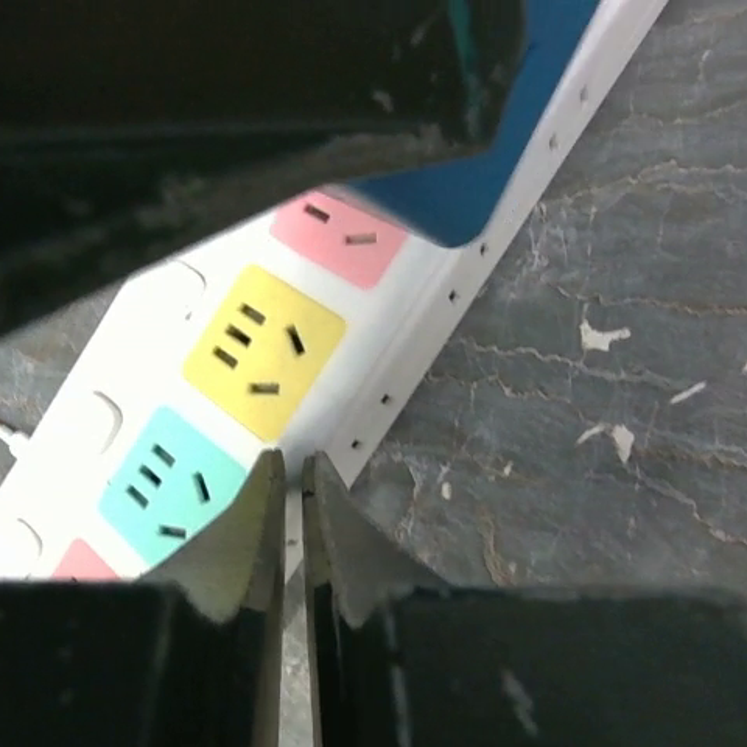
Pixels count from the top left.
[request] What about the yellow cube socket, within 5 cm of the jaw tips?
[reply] Yes
